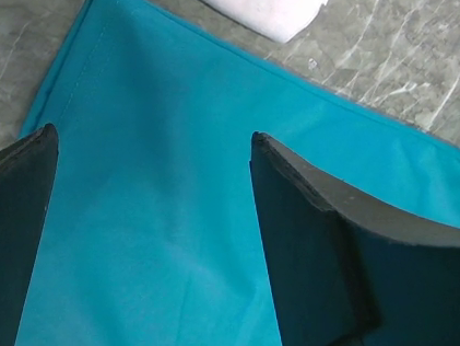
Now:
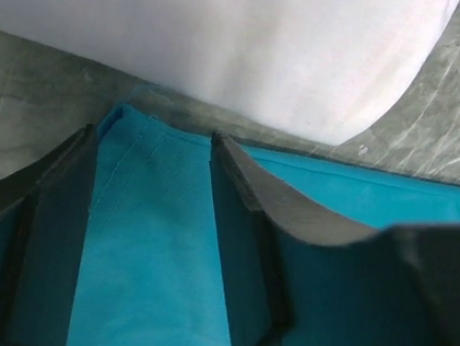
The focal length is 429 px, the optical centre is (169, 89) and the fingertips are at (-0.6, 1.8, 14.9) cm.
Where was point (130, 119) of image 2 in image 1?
[107, 0]
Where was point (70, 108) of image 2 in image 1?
out of view
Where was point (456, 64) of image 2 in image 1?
out of view
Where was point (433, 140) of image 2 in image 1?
[374, 65]
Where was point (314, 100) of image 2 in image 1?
out of view
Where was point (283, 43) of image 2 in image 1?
out of view
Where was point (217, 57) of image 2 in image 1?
out of view
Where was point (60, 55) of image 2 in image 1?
out of view
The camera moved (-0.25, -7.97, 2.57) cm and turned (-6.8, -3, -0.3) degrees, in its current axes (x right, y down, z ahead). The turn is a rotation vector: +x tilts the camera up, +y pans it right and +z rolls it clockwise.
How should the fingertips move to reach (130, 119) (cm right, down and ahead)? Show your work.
Match in image 1: (107, 0)
Lens distortion: small
Without the rotation = (107, 0) rotated by (6.8, 3, 0.3) degrees = (129, -54)
Disparity in y = -54 − 119 = -173 px
Pixels from centre = -54 − 89 = -143 px
Depth = (focal length × move down − pixels from centre × move ahead) / disparity = (429 × (-7.97) − (-143) × 2.57) / (-173) = (-3419.13 − (-367.51)) / (-173) = -3051.62 / (-173) = 17.6 cm
Right of the camera = (x − centre x) × depth / focal length = (130 − 169) × 17.6 / 429 = -1.6 cm
Down from the camera = (y − centre y) × depth / focal length = (119 − 89) × 17.6 / 429 = 1.2 cm
Offset = (right, down, depth) − fingertips = (-1.6, 1.2, 17.6) − (-0.6, 1.8, 14.9) = (-1.0, -0.6, 2.7) cm
Between the fingers? no
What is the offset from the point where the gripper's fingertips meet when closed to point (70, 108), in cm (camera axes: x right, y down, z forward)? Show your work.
Match in image 1: out of view, so can't triangulate
Depth ≈ 15.8 cm
Right of the camera = (x − centre x) × depth / focal length = (70 − 169) × 15.8 / 429 = -3.6 cm
Down from the camera = (y − centre y) × depth / focal length = (108 − 89) × 15.8 / 429 = 0.7 cm
Offset = (right, down, depth) − fingertips = (-3.6, 0.7, 15.8) − (-0.6, 1.8, 14.9) = (-3.0, -1.1, 0.9) cm
Between the fingers? maybe
